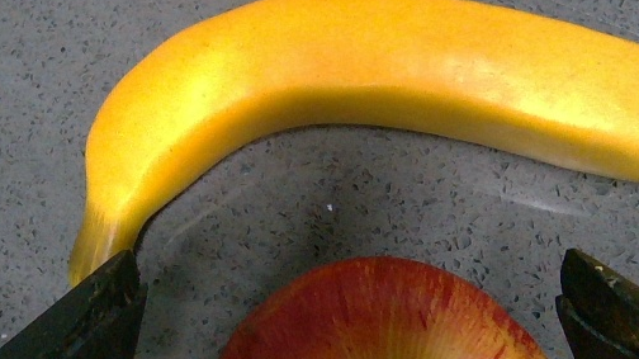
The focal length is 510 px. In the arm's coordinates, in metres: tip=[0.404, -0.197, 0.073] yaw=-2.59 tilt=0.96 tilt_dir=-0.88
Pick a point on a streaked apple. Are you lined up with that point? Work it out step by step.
Streaked apple: pixel (375, 352)
Where the gripper would land if it went straight down: (339, 257)
Error right in the picture ≈ 0.006 m
Error up in the picture ≈ -0.018 m
Picture right, in the arm's axes = (cos(yaw), sin(yaw)) = (cos(-2.59), sin(-2.59)) = (-0.852, -0.524)
Picture up, in the arm's axes = (-sin(yaw), cos(yaw)) = (0.524, -0.852)
Move = error right * picture right + error up * picture up = 0.006 * (-0.852, -0.524) + (-0.018) * (0.524, -0.852) = (-0.015, 0.012) m
New position = tip + move = (0.404, -0.197) + (-0.015, 0.012) = (0.389, -0.185) m
Length of the move = sqrt((-0.015)^2 + 0.012^2) = 0.019 m
Lined up (within 0.02 m)? 0.019 < 0.02, so yes
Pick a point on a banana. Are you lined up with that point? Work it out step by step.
Banana: pixel (553, 91)
Where the gripper would land if it went straight down: (339, 257)
Error right in the picture ≈ 0.055 m
Error up in the picture ≈ 0.046 m
Picture right, in the arm's axes = (cos(yaw), sin(yaw)) = (cos(-2.59), sin(-2.59)) = (-0.852, -0.524)
Picture up, in the arm's axes = (-sin(yaw), cos(yaw)) = (0.524, -0.852)
Move = error right * picture right + error up * picture up = 0.055 * (-0.852, -0.524) + 0.046 * (0.524, -0.852) = (-0.023, -0.068) m
New position = tip + move = (0.404, -0.197) + (-0.023, -0.068) = (0.381, -0.265) m
Length of the move = sqrt((-0.023)^2 + (-0.068)^2) = 0.072 m
Lined up (within 0.02 m)? 0.072 >= 0.02, so no
